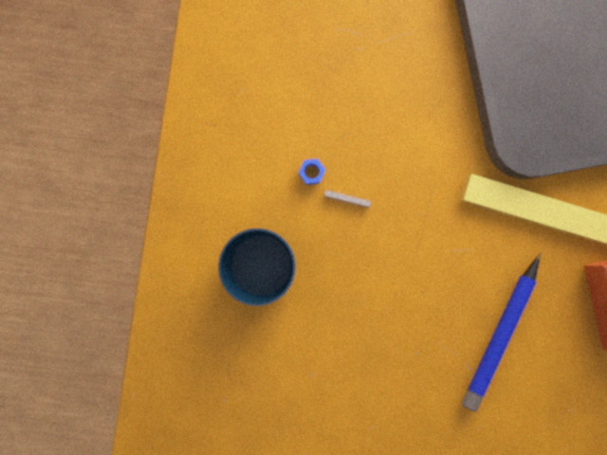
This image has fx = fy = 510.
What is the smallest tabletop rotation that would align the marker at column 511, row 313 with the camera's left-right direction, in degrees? 64
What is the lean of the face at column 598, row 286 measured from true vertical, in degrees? 0
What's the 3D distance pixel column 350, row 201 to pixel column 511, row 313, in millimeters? 132
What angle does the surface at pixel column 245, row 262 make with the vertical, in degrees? 90
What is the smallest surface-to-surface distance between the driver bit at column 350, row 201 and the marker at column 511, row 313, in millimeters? 113
